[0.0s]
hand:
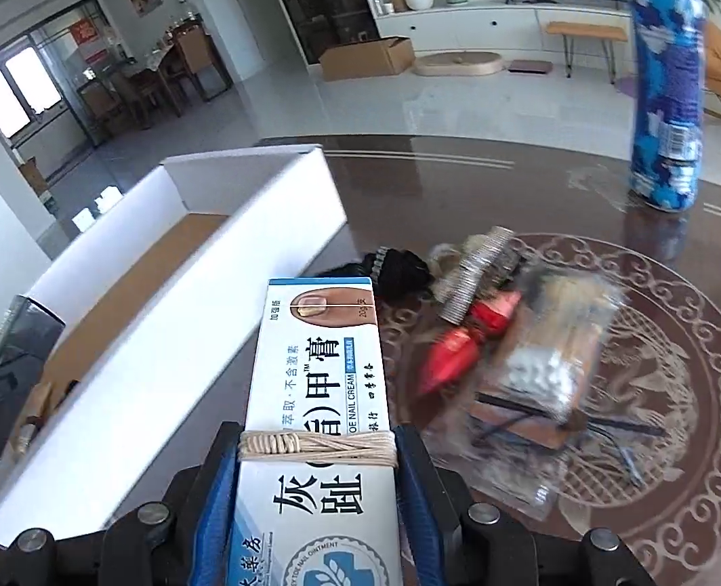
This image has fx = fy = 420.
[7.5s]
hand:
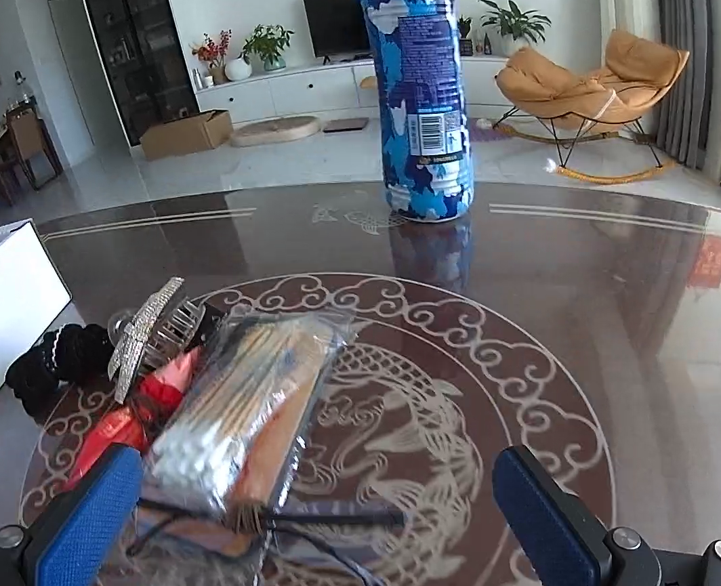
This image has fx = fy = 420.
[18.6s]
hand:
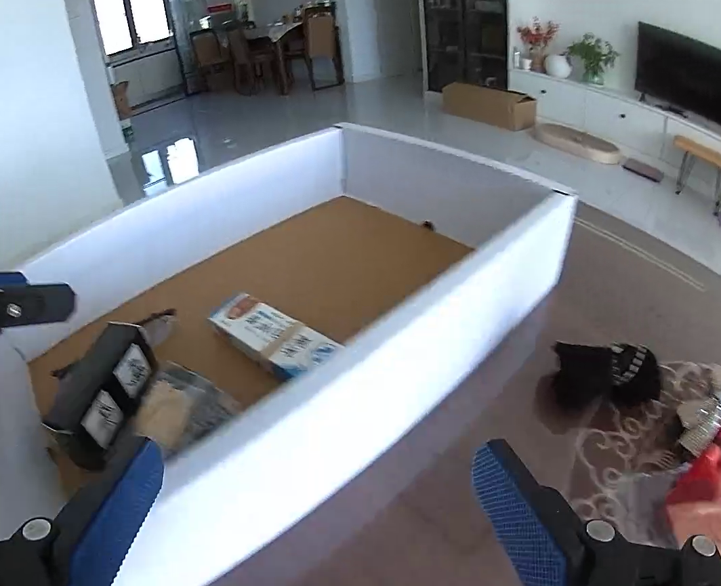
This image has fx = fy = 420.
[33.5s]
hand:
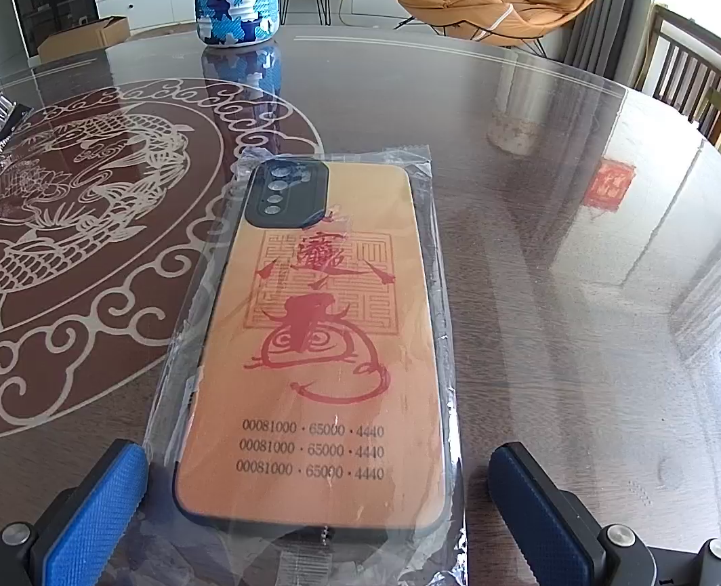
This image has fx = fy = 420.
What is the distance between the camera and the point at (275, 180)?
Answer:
About 0.167 m from the camera.
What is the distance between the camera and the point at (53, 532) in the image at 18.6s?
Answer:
It's about 0.056 m away.
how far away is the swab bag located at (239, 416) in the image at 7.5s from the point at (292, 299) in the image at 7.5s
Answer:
The distance is about 0.145 m.
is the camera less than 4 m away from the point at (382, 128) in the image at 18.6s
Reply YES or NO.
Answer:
YES
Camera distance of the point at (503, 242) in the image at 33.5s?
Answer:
0.182 m or so.
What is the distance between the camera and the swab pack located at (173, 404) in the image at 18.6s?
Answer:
The swab pack located at (173, 404) in the image at 18.6s sits about 0.232 m away.
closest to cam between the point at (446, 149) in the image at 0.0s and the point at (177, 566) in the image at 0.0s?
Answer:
The point at (177, 566) in the image at 0.0s is nearer the lens.
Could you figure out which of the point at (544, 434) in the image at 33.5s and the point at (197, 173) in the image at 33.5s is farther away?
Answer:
The point at (197, 173) in the image at 33.5s is further away.
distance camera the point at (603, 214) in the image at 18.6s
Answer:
Estimated at 0.519 m.
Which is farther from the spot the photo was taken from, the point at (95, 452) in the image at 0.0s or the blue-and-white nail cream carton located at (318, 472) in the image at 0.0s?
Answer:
The point at (95, 452) in the image at 0.0s is the more distant one.
